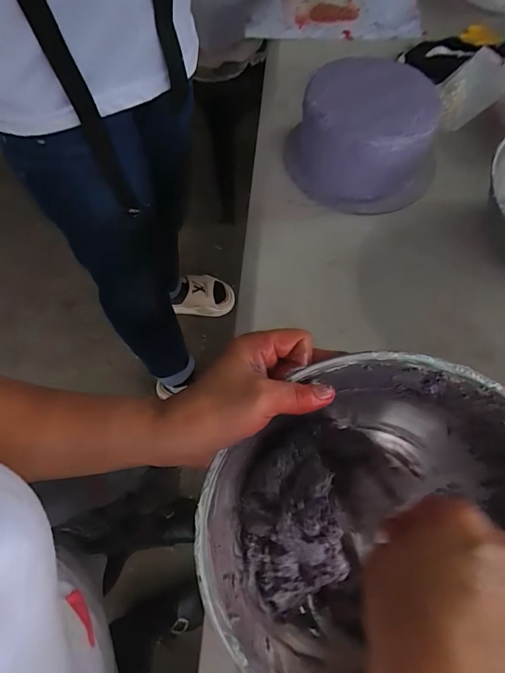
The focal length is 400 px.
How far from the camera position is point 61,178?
0.53 metres

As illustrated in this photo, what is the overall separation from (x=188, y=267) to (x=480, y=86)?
1001mm

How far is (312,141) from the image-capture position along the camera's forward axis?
0.46 metres

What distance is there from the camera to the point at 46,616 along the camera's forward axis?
0.17 m

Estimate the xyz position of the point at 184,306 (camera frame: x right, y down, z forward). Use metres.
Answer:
(-0.200, -0.087, 1.187)

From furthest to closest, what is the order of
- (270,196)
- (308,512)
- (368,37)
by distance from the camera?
(368,37), (270,196), (308,512)

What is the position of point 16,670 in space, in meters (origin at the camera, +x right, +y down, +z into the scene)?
(-0.087, 0.123, 0.150)

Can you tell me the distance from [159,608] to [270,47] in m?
1.07

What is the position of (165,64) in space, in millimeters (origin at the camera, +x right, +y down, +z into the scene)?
(-98, -304, 453)

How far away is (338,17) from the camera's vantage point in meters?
0.66

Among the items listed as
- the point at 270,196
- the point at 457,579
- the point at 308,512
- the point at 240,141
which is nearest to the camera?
the point at 457,579

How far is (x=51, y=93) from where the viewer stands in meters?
0.44

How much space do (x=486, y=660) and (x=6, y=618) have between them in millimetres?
177

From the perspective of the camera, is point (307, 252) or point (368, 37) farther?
point (368, 37)

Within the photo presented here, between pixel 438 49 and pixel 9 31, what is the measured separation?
552 mm

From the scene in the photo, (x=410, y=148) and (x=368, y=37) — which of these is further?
(x=368, y=37)

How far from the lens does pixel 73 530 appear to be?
15.34 inches

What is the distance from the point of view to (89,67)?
46.9cm

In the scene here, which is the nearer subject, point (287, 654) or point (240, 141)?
point (287, 654)

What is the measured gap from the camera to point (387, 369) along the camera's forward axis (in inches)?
11.16

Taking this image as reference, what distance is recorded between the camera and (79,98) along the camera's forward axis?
45.1cm

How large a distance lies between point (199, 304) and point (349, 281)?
776mm
